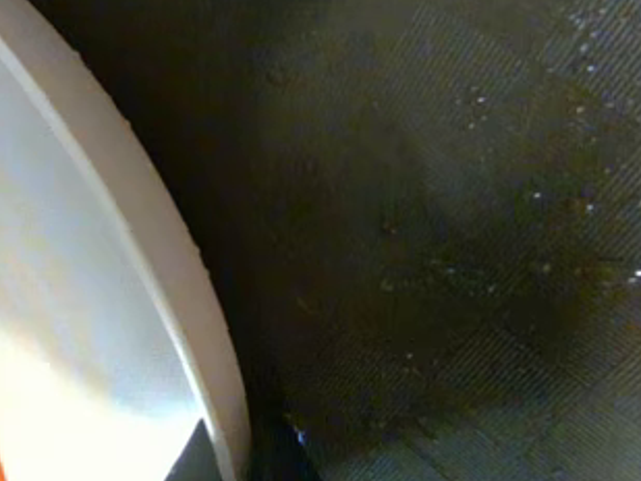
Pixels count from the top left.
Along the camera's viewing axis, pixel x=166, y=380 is 10.1 cm out.
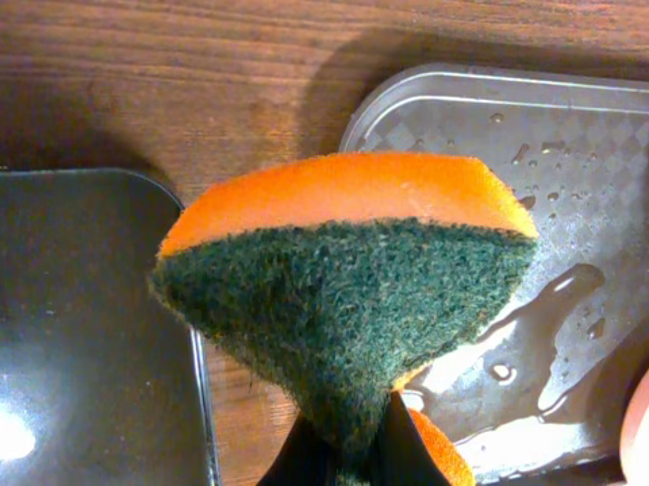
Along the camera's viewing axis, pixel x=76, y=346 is 21.9 cm out.
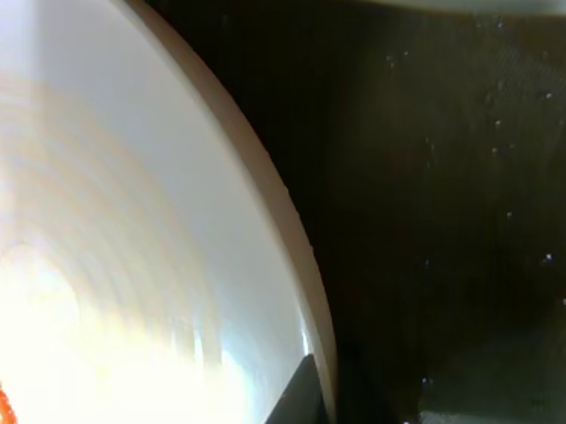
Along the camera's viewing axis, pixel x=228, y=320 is 11.0 cm out.
